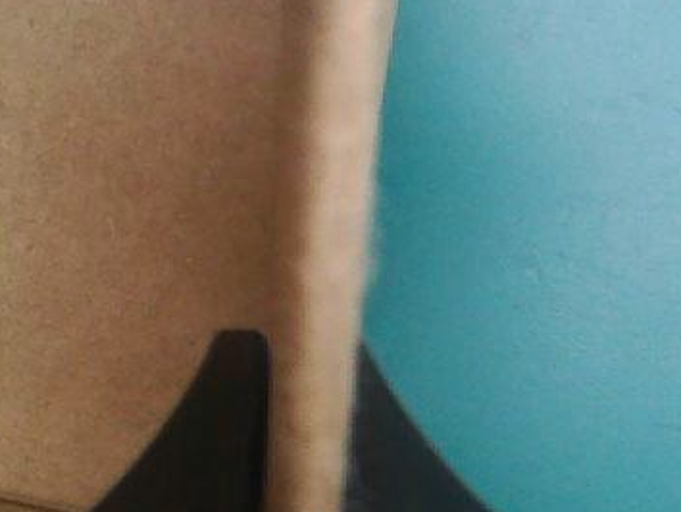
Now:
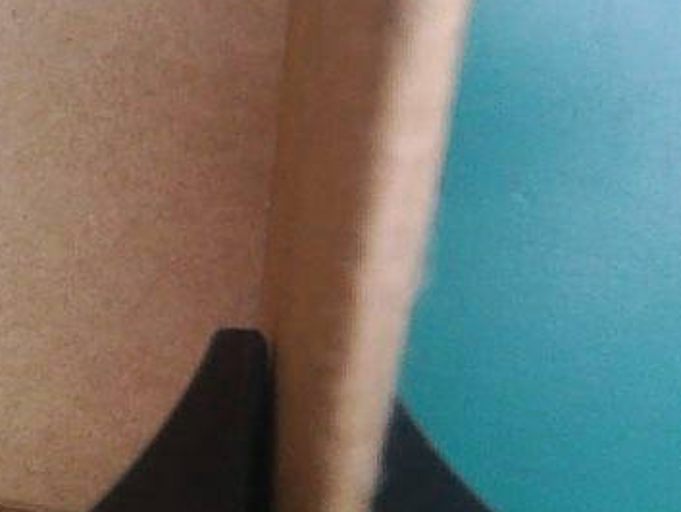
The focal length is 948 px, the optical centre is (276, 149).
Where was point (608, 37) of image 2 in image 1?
[594, 158]
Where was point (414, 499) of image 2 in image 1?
on the gripper
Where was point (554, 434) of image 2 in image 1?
[552, 459]
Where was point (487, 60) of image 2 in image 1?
[508, 169]
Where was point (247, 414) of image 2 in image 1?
on the gripper
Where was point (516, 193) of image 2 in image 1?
[527, 267]
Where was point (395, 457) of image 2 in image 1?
on the gripper
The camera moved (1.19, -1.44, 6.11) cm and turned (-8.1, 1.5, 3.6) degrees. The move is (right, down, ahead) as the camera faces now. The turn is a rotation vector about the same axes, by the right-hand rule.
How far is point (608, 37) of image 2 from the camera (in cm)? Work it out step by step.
Same point in image 1: (594, 158)
Lens distortion: small
Corrected for the turn = (594, 158) rotated by (8.1, -1.5, -3.6) degrees = (565, 4)
Shift in x = 565 - 608 = -43 px
Pixels from centre = 565 - 276 = 289 px
Depth = (focal length · move right - pixels from centre · move ahead) / shift = (948 · 1.19 - 289 · 6.11) / (-43) = (1128.12 - 1765.79) / (-43) = -637.67 / (-43) = 14.8 cm
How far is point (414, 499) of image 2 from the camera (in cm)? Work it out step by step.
Same point in image 1: it moves with the camera, so can't triangulate
Depth by eye ≈ 8.1 cm
